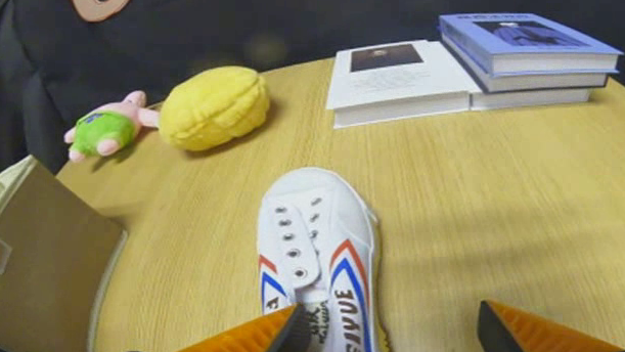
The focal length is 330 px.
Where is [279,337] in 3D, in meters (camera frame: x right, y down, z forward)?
(-0.016, 0.070, 0.115)

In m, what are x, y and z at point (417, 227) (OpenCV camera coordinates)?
(0.084, 0.048, 0.257)

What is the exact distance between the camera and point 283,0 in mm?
650

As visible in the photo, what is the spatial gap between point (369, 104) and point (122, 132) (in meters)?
0.440

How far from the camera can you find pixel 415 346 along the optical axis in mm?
181

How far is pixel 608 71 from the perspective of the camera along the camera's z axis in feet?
0.844

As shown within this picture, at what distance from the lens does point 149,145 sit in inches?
21.63

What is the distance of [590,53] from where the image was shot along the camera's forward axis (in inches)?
9.90

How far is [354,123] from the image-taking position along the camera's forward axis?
401mm

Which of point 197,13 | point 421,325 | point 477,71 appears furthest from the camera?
point 197,13

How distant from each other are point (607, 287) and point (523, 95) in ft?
0.908

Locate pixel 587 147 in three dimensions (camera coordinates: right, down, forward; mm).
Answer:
(287, -41, 267)

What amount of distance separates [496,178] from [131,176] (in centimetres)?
50.2

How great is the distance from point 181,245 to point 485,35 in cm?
44.2

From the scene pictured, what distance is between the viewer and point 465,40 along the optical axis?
1.204 ft

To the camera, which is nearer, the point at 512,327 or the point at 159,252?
the point at 512,327

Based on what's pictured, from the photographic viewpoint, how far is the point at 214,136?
40.9 cm

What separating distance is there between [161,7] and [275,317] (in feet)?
2.812

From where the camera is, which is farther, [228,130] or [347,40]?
[347,40]

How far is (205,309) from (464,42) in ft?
1.488

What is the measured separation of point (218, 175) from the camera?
1.306 feet

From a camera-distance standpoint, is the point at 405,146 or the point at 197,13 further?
the point at 197,13

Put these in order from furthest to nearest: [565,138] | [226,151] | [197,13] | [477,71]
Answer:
[197,13] → [226,151] → [477,71] → [565,138]
